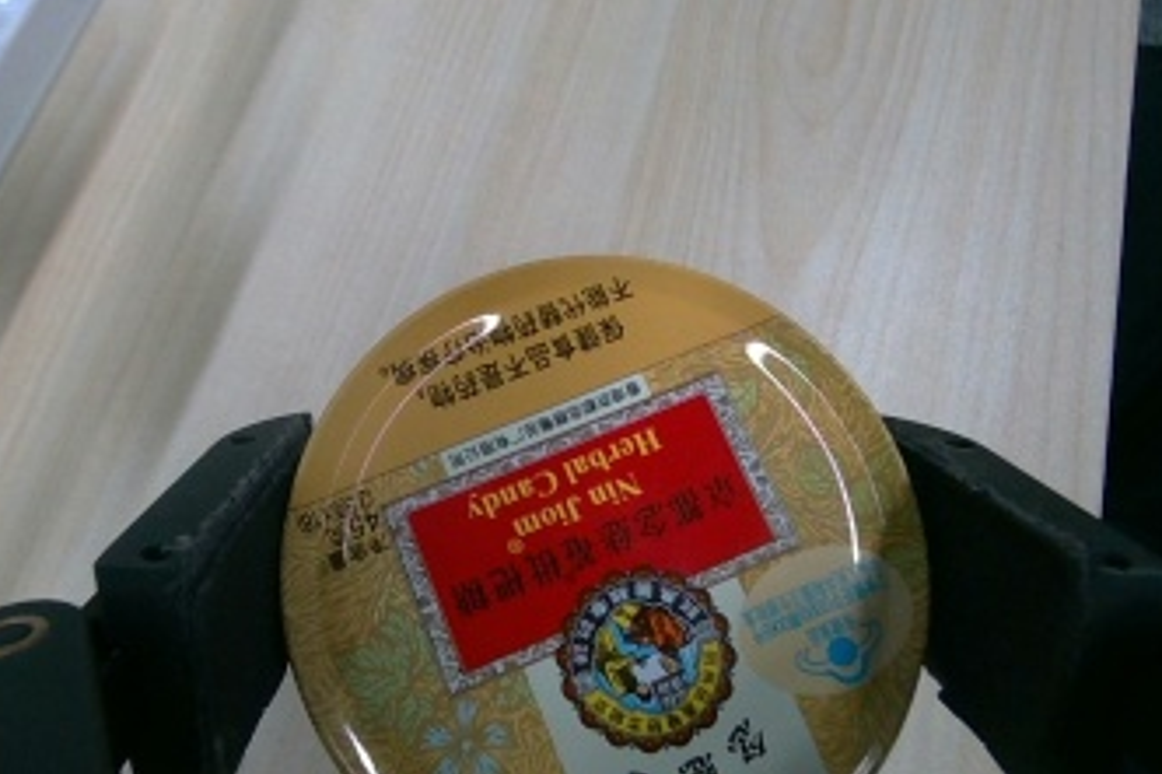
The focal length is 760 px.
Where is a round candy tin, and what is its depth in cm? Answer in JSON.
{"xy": [607, 579], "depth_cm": 7.7}
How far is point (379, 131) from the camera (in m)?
0.169
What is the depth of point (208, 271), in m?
0.160
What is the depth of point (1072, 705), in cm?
6.6
